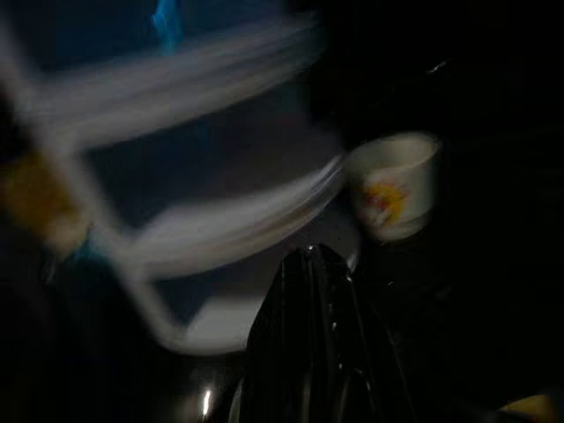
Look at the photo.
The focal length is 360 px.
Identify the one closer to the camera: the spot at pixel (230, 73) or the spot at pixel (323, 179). the spot at pixel (230, 73)
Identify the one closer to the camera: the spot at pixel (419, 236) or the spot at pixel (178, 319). the spot at pixel (178, 319)
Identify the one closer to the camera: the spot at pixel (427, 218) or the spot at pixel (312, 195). the spot at pixel (312, 195)
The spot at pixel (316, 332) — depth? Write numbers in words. seventy-one millimetres
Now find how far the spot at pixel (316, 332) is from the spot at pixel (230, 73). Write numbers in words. one hundred ninety millimetres
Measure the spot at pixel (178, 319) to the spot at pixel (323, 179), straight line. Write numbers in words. one hundred eighty millimetres
